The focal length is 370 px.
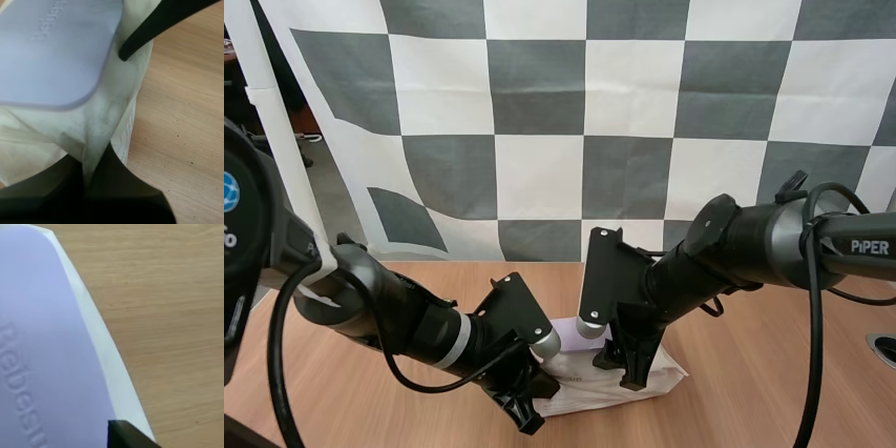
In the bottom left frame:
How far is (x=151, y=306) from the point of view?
0.255 meters

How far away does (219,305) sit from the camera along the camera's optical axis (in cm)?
28.4

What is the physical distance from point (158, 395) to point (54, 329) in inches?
5.31

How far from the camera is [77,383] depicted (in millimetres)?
129

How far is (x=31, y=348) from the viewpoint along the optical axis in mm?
120

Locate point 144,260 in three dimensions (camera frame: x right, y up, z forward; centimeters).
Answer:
(2.1, 5.1, 25.9)

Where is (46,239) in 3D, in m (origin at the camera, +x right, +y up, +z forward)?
(-0.024, 0.035, 0.133)

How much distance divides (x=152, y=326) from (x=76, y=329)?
0.127 m

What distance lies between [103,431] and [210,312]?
169mm

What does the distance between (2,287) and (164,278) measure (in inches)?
6.46

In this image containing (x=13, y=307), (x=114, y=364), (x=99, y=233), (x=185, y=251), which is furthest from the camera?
(x=185, y=251)

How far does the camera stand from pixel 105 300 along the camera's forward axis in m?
0.238

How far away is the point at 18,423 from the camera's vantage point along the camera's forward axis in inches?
4.56

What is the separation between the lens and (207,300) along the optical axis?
0.279m

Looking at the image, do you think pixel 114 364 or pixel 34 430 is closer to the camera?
pixel 34 430

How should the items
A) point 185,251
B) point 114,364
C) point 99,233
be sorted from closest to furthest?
point 114,364, point 99,233, point 185,251

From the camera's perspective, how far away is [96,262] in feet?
0.787

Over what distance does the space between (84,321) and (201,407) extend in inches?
6.00

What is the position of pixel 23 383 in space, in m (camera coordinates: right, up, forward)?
(-0.029, -0.015, 0.117)

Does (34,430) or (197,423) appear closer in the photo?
(34,430)

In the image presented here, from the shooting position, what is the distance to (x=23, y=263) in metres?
0.125

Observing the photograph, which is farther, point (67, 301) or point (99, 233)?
point (99, 233)

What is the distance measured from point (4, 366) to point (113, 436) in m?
0.040
